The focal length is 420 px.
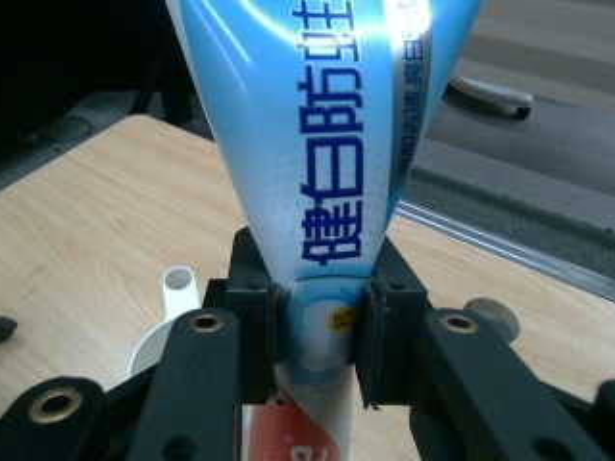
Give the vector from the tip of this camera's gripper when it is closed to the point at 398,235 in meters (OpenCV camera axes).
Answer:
(0.100, -0.001, 0.353)

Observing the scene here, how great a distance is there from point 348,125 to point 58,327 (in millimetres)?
386

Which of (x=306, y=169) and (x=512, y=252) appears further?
(x=512, y=252)

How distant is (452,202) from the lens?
1.437m

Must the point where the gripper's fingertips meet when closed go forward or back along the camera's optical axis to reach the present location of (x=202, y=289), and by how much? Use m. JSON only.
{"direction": "forward", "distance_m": 0.285}

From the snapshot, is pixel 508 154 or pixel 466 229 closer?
pixel 466 229

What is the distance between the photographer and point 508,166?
1549 millimetres

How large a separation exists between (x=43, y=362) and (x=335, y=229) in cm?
36.7

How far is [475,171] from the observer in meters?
1.511

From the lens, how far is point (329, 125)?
6.8cm

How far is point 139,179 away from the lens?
50.6 cm

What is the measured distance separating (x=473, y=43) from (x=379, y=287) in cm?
143.4

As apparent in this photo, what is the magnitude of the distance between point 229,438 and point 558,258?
1.432 meters

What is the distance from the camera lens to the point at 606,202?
1.428 meters

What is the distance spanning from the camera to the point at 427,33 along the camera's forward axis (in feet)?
0.225

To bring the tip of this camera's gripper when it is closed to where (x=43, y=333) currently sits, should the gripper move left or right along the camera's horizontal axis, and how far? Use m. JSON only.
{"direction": "left", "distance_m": 0.236}

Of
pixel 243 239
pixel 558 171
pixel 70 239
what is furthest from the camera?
pixel 558 171

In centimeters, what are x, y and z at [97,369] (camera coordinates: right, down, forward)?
(-17.7, 11.7, 33.6)

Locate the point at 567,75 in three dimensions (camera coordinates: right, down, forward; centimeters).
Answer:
(72.8, -43.5, 123.4)

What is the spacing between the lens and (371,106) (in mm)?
69

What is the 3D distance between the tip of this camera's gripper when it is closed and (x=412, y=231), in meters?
0.377

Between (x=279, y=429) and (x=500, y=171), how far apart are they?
1.603 m

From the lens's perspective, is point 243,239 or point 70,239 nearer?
point 243,239

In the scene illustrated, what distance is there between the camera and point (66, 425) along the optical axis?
5.1 cm

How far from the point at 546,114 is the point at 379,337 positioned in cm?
204.9

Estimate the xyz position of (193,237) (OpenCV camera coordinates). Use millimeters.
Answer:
(-124, 7, 444)

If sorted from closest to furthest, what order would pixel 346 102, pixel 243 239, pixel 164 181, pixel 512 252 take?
pixel 346 102
pixel 243 239
pixel 164 181
pixel 512 252
